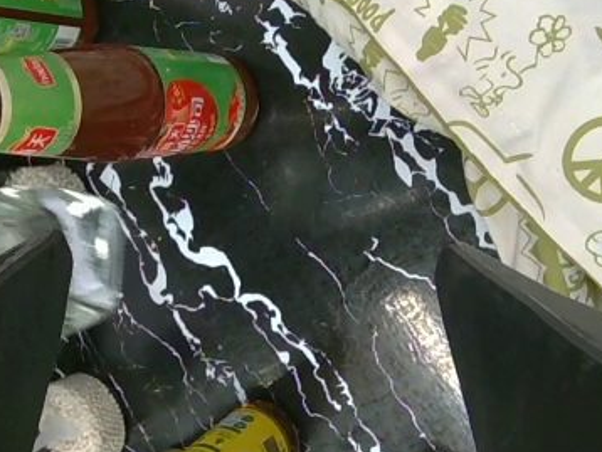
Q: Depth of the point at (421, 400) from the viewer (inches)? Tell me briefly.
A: The point at (421, 400) has a depth from the camera of 13.4 inches.
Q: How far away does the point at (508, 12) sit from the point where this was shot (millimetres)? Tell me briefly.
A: The point at (508, 12) lies at roughly 244 millimetres from the camera.
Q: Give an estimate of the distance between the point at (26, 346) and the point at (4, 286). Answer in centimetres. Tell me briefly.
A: As the crow flies, the point at (26, 346) to the point at (4, 286) is 1.6 centimetres.
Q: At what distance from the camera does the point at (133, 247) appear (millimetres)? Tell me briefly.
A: In camera coordinates, the point at (133, 247) has a depth of 414 millimetres.
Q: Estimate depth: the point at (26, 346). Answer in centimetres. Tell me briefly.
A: The camera is separated from the point at (26, 346) by 12.1 centimetres.
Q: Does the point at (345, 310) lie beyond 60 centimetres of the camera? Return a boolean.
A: False
